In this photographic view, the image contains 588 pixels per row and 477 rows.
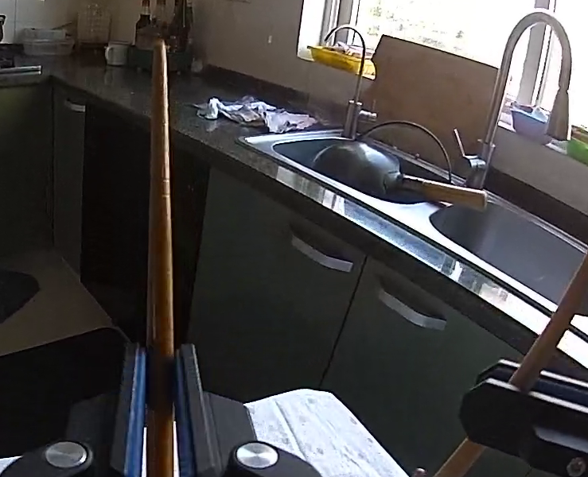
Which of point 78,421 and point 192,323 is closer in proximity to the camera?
point 78,421

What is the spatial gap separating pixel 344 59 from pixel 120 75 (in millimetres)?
770

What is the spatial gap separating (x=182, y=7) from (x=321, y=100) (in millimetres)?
669

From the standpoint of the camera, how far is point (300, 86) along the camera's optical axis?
1520 mm

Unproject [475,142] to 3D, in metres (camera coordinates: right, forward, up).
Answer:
(0.434, 1.078, 0.215)

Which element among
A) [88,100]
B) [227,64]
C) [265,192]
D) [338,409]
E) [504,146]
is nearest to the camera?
[338,409]

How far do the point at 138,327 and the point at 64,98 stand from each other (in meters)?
0.788

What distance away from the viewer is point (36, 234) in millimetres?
1726

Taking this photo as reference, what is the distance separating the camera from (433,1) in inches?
50.10

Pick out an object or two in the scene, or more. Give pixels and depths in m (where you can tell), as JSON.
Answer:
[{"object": "long wooden chopstick", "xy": [158, 213]}, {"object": "wok", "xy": [367, 169], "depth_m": 0.982}, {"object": "double sink", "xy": [518, 243], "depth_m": 0.987}]

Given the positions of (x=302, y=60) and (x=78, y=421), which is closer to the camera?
(x=78, y=421)

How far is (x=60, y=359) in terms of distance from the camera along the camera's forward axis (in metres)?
1.373

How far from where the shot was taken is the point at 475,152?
1051 mm

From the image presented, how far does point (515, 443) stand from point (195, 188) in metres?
0.981

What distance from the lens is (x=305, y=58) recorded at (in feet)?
4.855

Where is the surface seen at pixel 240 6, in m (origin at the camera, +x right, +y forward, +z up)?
(-0.149, 1.587, 0.813)

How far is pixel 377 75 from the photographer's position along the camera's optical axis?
4.210ft

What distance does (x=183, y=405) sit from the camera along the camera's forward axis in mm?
93
